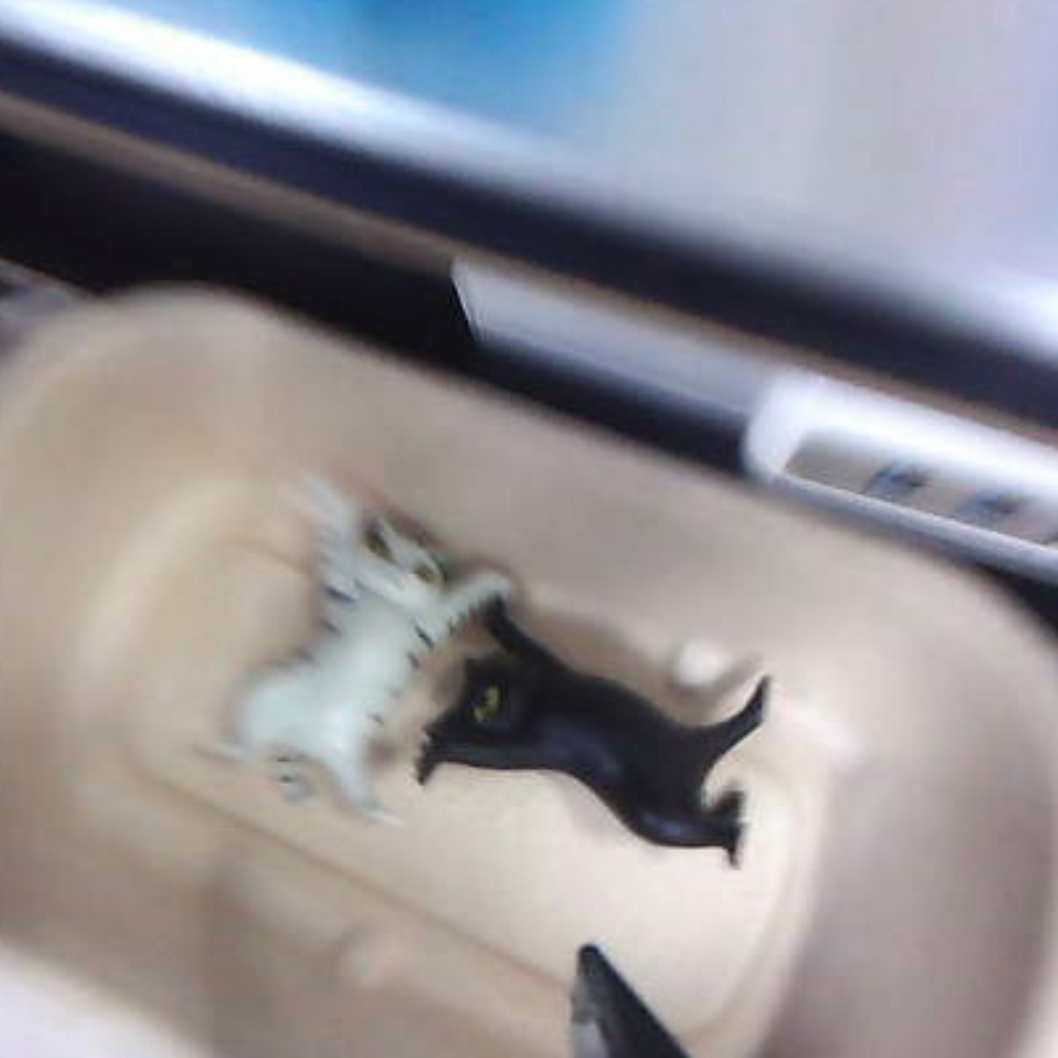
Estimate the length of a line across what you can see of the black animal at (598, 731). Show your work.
True size ≈ 4.7 cm
Edge pixels: (457, 694), (718, 763)
Size in the image = √((718 − 457)² + (763 − 694)²) = 270 px
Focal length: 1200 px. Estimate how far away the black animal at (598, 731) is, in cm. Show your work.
Distance = focal length × true size ÷ size in the image = 1200 × 4.7 ÷ 270 = 20.9 cm
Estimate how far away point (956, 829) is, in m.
0.188
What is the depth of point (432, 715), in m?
0.231
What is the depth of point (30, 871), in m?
0.236
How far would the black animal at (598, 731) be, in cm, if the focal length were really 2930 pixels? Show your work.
Distance = focal length × true size ÷ size in the image = 2930 × 4.7 ÷ 270 = 51.0 cm
